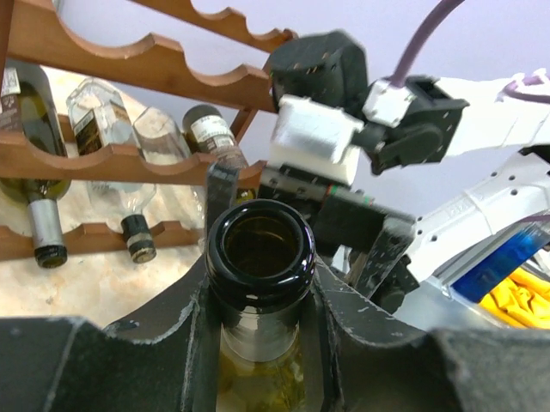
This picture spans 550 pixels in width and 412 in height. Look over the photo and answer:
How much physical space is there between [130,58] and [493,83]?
32.8cm

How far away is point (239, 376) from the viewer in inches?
5.78

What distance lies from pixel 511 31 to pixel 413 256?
0.430 m

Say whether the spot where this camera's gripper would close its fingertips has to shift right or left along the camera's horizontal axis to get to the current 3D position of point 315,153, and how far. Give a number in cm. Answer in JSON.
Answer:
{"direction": "right", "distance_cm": 2.9}

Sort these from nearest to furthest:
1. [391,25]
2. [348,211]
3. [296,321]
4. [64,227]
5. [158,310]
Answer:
[158,310] → [296,321] → [348,211] → [64,227] → [391,25]

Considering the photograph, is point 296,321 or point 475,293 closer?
point 296,321

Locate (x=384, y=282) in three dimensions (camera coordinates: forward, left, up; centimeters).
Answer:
(47.5, -13.8, -9.7)

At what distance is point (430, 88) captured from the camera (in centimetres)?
33.9

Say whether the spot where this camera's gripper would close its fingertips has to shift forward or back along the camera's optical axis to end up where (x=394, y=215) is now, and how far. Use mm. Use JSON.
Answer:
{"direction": "forward", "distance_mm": 98}

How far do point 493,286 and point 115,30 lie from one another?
0.970 metres

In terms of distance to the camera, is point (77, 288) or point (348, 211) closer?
point (348, 211)

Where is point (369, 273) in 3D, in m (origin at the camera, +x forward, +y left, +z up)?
(0.259, -0.065, -0.047)

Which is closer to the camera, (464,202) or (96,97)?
(464,202)

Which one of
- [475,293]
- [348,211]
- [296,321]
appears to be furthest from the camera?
[475,293]

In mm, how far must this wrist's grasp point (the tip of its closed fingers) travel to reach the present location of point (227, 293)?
55

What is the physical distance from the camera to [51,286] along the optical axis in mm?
371

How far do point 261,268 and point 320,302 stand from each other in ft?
0.104

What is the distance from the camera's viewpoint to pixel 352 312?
0.271 ft

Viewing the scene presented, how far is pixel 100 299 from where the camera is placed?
15.31 inches

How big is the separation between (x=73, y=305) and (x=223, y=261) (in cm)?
34.6

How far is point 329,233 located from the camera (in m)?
0.266

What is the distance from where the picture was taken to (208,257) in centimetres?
9.7

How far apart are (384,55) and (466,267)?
0.471 m

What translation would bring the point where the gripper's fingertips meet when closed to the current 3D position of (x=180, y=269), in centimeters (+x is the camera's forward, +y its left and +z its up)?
(33.0, 11.7, -6.3)

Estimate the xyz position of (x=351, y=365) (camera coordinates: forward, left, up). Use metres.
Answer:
(0.049, -0.010, -0.021)

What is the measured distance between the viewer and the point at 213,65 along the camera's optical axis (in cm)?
73.6

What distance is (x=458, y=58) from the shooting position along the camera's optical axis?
644 millimetres
